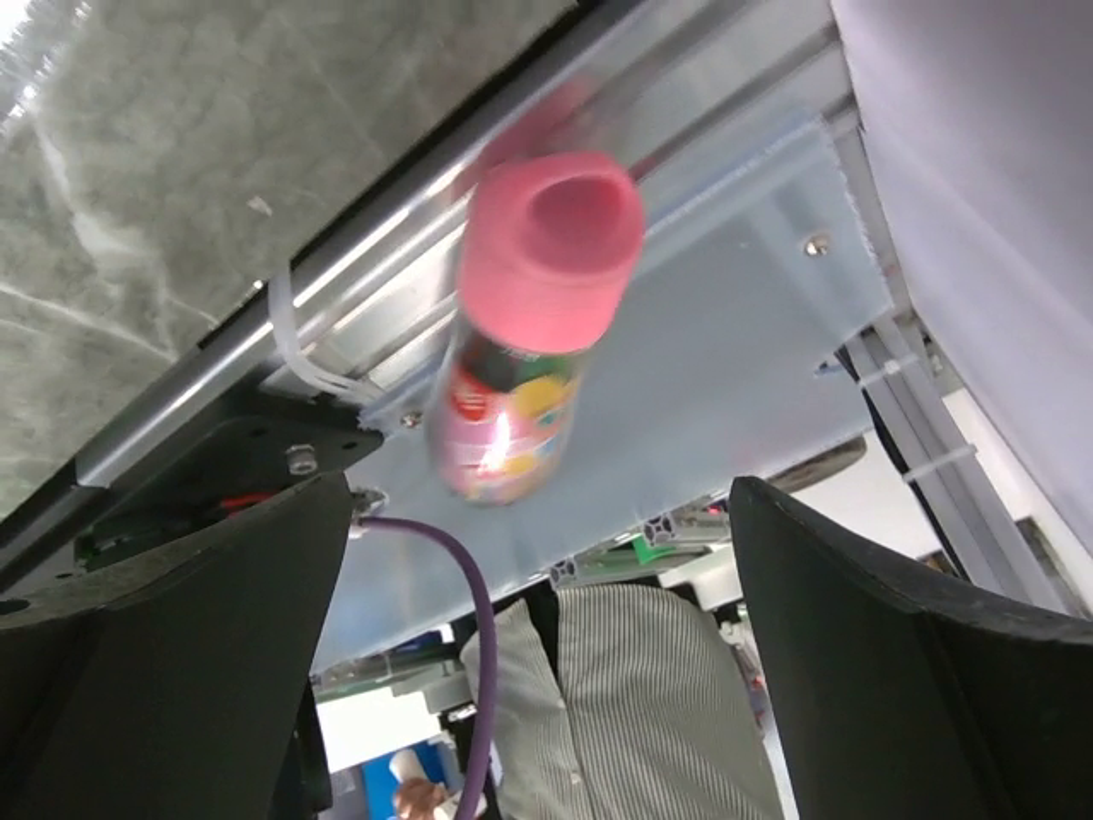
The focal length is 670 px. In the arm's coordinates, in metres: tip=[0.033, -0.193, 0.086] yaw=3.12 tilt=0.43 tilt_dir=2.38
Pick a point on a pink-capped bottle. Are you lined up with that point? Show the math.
Pink-capped bottle: pixel (521, 325)
Spot straight below the gripper: (473, 298)
Error right in the image: about 0.009 m
Error up in the image: about -0.002 m
Image right, in the arm's axes = (cos(yaw), sin(yaw)) = (cos(3.12), sin(3.12)) = (-1.000, 0.022)
Image up, in the arm's axes = (-sin(yaw), cos(yaw)) = (-0.022, -1.000)
Move = error right * image right + error up * image up = 0.009 * (-1.000, 0.022) + (-0.002) * (-0.022, -1.000) = (-0.009, 0.002) m
Target = tip + move = (0.033, -0.193) + (-0.009, 0.002) = (0.024, -0.191) m
Length of the move = sqrt((-0.009)^2 + 0.002^2) = 0.009 m
Lined up (within 0.02 m)? 0.009 < 0.02, so yes
